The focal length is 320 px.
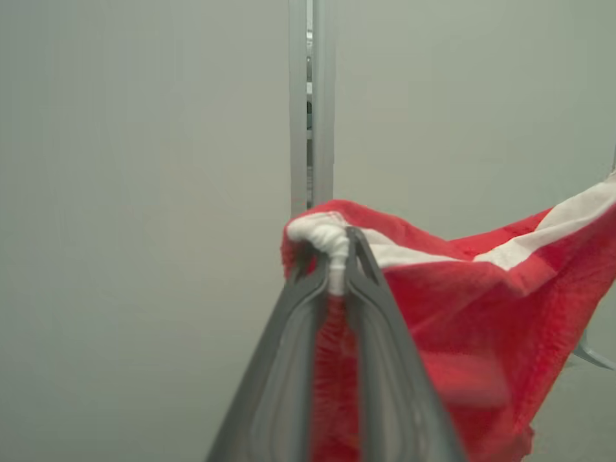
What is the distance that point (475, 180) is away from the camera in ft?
2.189

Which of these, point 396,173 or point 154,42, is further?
point 396,173

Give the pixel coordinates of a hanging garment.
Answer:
(494, 308)

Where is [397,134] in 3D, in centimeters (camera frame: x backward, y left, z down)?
(-56.2, -16.3, -17.7)

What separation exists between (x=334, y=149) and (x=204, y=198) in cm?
22.1

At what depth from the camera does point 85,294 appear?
17.28 inches

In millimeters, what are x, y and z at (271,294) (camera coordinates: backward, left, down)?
(-540, 61, 107)

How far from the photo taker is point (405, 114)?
55.8 cm

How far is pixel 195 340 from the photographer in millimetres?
508

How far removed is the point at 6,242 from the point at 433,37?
2.339ft

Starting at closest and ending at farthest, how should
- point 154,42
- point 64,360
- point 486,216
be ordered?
point 154,42 → point 64,360 → point 486,216

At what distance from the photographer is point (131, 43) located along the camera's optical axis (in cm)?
38.5

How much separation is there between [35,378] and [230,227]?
32.9cm

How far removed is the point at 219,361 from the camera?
0.527m

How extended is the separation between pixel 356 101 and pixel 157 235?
0.373 meters

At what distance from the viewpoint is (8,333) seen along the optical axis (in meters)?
0.413

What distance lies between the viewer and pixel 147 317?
1.558 ft

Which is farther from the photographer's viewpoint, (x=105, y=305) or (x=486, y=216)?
(x=486, y=216)
